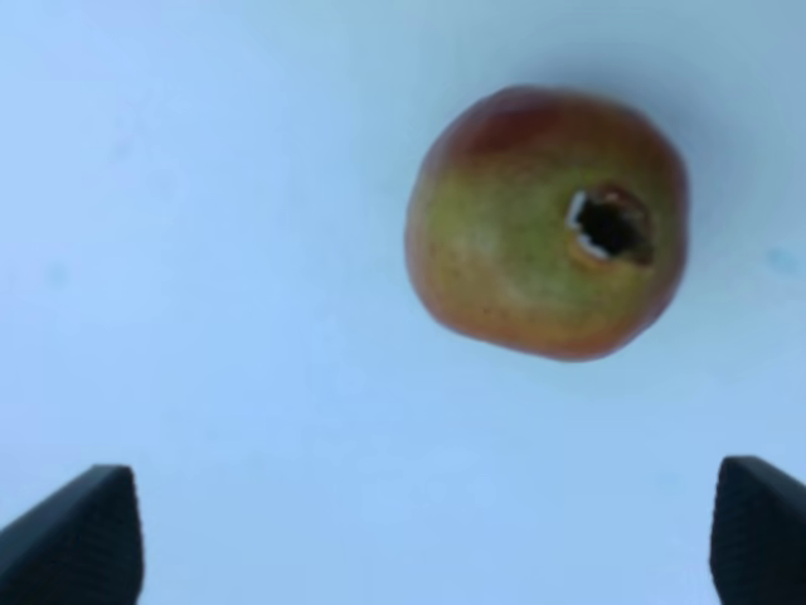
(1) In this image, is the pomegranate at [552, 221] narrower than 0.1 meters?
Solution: yes
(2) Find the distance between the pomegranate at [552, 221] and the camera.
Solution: The pomegranate at [552, 221] sits about 179 millimeters away.
